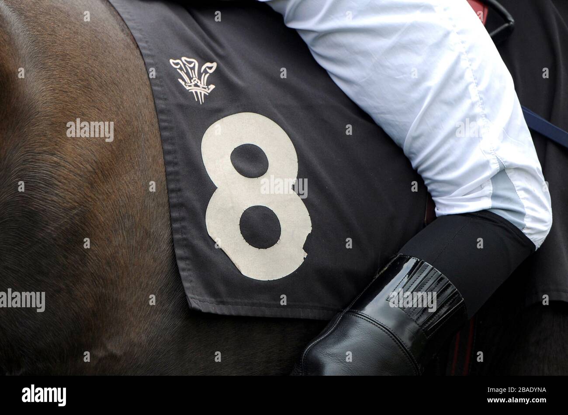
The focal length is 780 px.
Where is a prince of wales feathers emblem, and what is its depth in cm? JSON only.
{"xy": [192, 76], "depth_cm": 109.0}
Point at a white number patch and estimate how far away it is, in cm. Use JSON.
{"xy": [252, 195], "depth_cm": 107.4}
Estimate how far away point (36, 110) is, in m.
1.015
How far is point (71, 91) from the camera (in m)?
1.031
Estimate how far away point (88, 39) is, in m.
1.061
